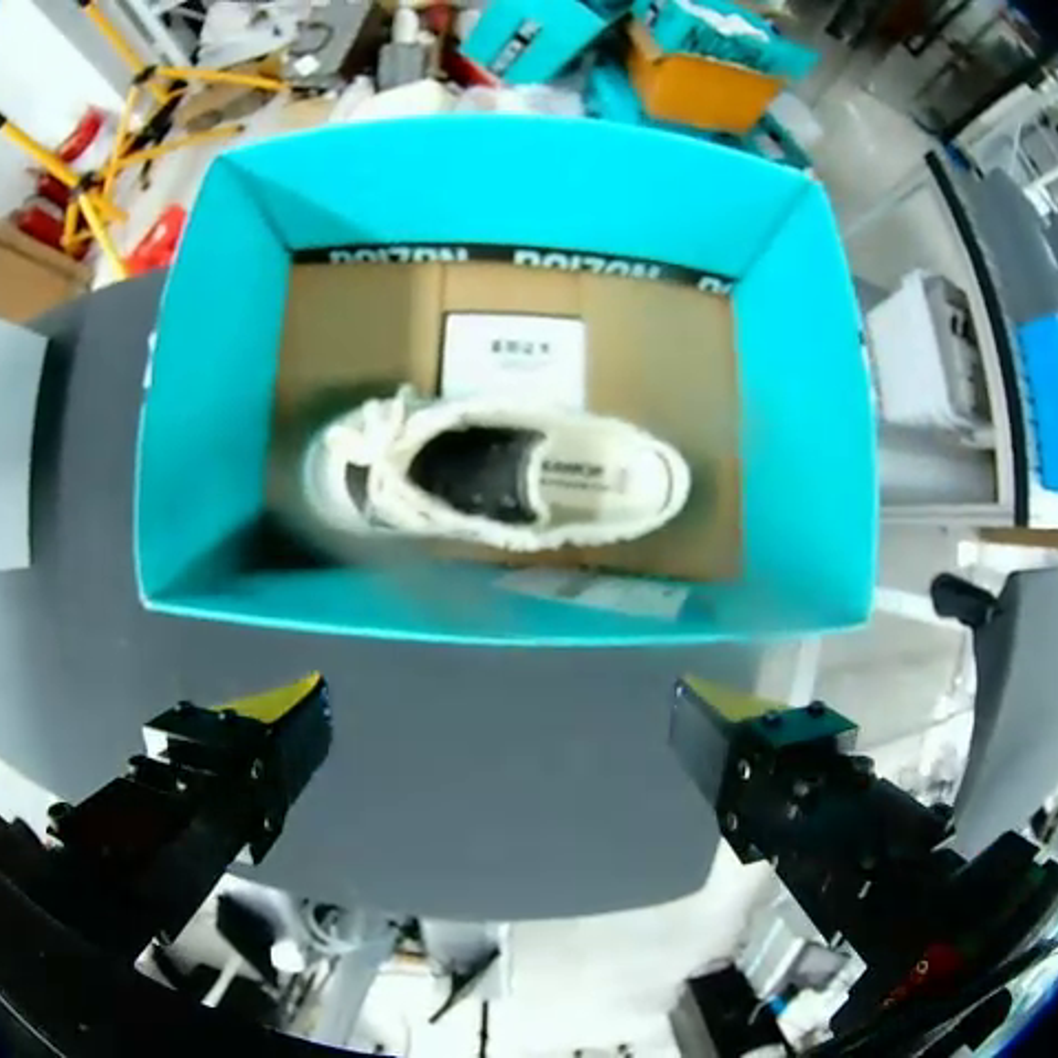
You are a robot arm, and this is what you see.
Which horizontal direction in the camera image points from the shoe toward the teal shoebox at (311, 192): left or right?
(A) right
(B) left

B

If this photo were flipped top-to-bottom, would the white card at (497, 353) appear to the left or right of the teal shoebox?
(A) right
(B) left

A

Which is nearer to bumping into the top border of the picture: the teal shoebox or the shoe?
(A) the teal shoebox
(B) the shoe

A

